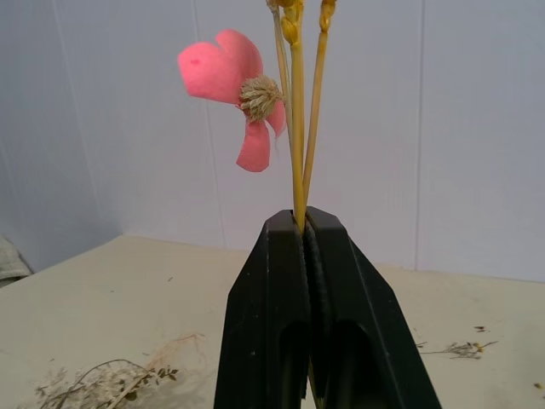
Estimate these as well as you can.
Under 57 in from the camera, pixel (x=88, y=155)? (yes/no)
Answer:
yes
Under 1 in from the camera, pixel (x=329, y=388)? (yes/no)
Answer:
no
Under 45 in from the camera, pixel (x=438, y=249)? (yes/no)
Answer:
yes
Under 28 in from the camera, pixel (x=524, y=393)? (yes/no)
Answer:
yes
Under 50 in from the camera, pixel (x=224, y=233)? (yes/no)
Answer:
yes
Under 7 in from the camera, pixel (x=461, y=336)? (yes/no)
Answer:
no
